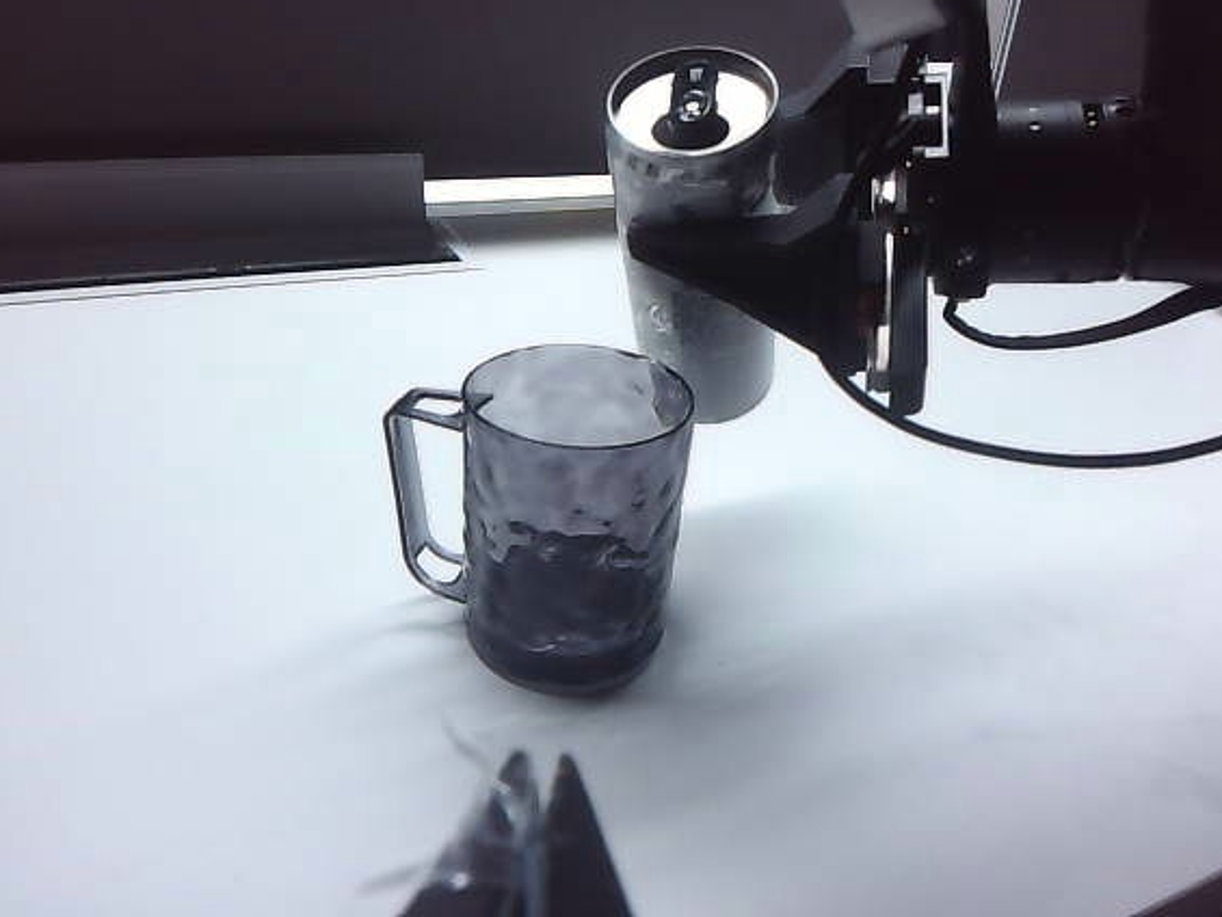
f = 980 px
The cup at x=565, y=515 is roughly 0.102 metres across.
